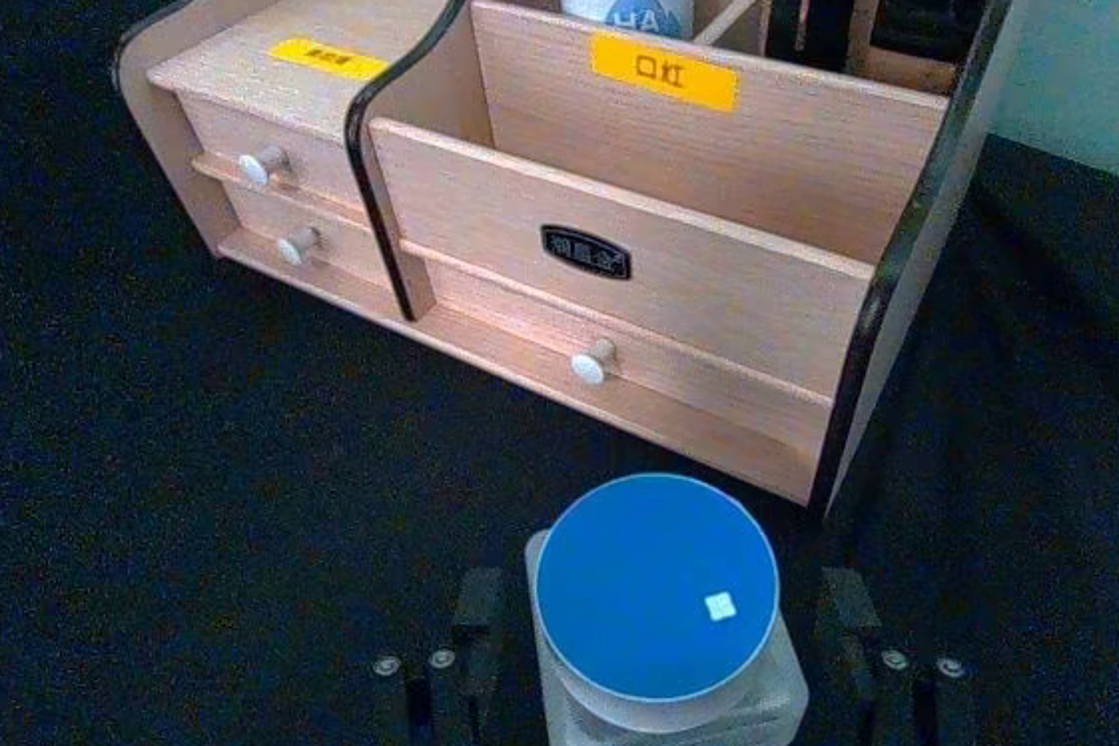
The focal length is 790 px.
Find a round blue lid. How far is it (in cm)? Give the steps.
Position in the image: (659, 581)
Edges: (537, 588), (776, 588)
Size in the image = 776 - 537 = 239 px
True size ≈ 5.1 cm
Depth = focal length * true size / size in the image = 790 * 5.1 / 239 = 16.9 cm
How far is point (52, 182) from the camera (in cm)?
38.8
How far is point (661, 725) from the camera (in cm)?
16.2
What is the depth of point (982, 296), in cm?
30.0
